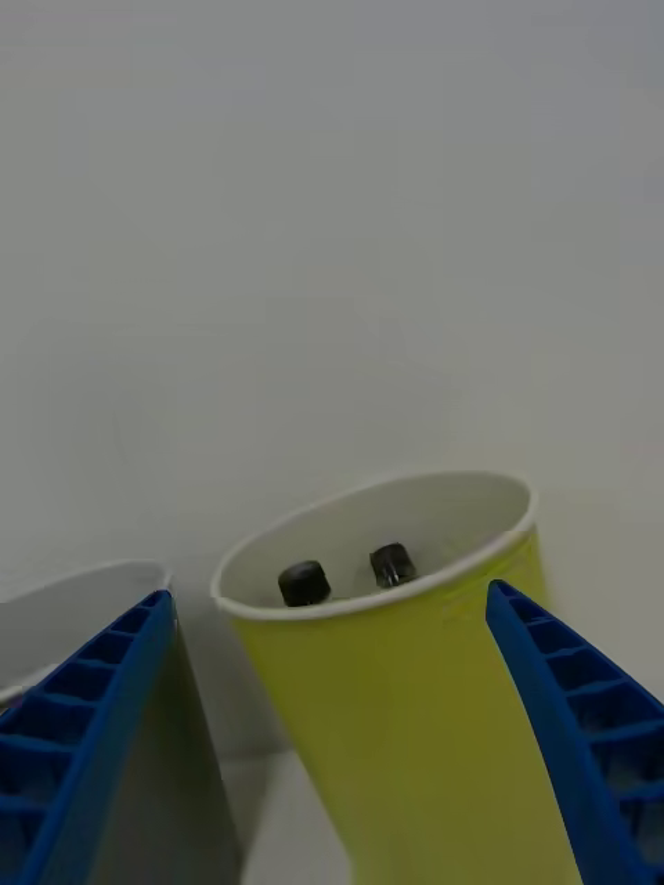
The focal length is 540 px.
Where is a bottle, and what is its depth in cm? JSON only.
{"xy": [388, 567], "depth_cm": 40.2}
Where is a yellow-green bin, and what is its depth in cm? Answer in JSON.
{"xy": [411, 726], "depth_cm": 26.7}
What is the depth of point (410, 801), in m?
0.282
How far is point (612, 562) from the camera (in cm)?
41.2
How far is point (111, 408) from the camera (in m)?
0.441
